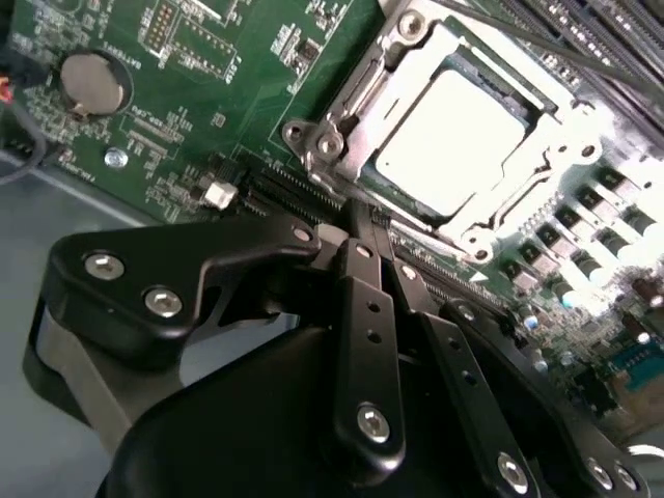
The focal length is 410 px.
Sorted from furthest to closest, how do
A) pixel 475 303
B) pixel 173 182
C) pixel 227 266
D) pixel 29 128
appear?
1. pixel 475 303
2. pixel 173 182
3. pixel 29 128
4. pixel 227 266

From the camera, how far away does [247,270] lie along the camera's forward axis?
98 mm

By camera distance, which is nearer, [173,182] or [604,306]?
[173,182]

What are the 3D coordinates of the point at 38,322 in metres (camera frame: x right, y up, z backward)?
(-0.054, -0.014, -0.075)

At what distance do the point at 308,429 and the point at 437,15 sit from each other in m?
0.124

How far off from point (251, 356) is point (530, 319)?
6.05 inches

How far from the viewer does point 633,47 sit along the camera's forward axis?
0.431ft

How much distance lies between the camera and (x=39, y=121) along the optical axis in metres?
0.150

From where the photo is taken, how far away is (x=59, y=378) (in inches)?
3.02

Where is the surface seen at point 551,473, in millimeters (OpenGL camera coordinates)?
(45, -46, -82)

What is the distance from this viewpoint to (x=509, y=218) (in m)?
0.163

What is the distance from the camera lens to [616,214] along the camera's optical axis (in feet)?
0.520

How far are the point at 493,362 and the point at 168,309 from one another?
7.9cm

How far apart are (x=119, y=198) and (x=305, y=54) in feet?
0.309

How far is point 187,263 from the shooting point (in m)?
0.083

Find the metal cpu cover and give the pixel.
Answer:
[348, 100]

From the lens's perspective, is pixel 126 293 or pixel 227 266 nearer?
pixel 126 293

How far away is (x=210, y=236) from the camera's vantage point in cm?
9.5
